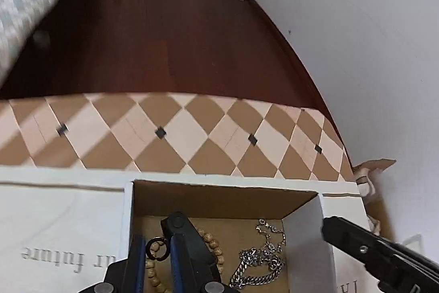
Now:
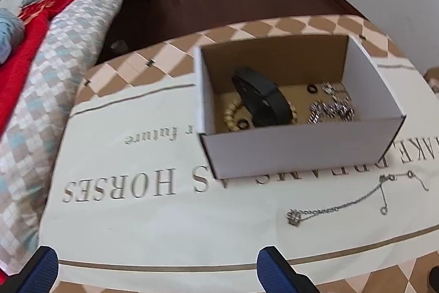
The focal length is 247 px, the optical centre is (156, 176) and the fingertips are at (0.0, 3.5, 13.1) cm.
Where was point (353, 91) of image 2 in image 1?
[291, 235]
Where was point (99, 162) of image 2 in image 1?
out of view
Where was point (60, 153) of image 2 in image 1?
out of view
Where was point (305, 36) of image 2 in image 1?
[264, 189]
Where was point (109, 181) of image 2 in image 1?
out of view
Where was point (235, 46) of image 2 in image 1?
[176, 189]
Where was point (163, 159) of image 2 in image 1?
out of view
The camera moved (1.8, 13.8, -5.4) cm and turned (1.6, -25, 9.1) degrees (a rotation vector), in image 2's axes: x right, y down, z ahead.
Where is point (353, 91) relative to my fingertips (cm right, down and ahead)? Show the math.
Same point in image 1: (291, 235)
Lens distortion: too large to triangulate
Estimated depth ≈ 19.6 cm
Right of the camera ≈ 21.9 cm
Down from the camera ≈ -9.4 cm
From the fingertips = (right, down, depth) − fingertips = (21.9, -9.4, 19.6) − (0.0, 3.5, 13.1) = (21.9, -12.9, 6.5) cm
Would the fingertips close on that exact spot? no
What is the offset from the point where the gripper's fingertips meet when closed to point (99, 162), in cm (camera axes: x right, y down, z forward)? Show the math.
Same point in image 1: out of view, so can't triangulate
Estimated depth ≈ 29.5 cm
Right of the camera ≈ -7.0 cm
Down from the camera ≈ -1.7 cm
From the fingertips = (right, down, depth) − fingertips = (-7.0, -1.7, 29.5) − (0.0, 3.5, 13.1) = (-7.0, -5.2, 16.4) cm
Would the fingertips close on that exact spot? no
